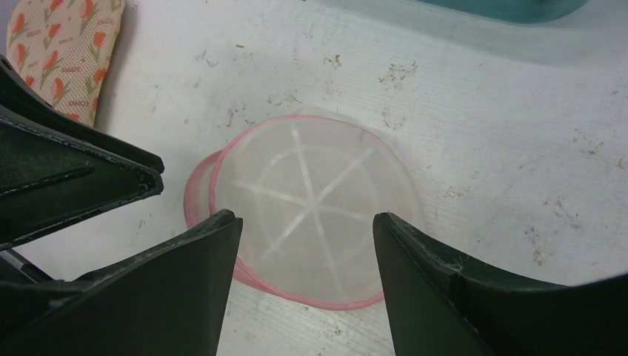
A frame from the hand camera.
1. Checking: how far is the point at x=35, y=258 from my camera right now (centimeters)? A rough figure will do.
~41 cm
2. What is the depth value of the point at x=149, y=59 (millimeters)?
~429 mm
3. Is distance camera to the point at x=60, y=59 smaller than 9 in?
no
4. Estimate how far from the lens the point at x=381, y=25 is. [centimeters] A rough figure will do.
~33 cm
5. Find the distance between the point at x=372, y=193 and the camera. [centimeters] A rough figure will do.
~23 cm
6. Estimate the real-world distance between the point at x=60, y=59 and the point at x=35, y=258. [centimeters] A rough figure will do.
~26 cm
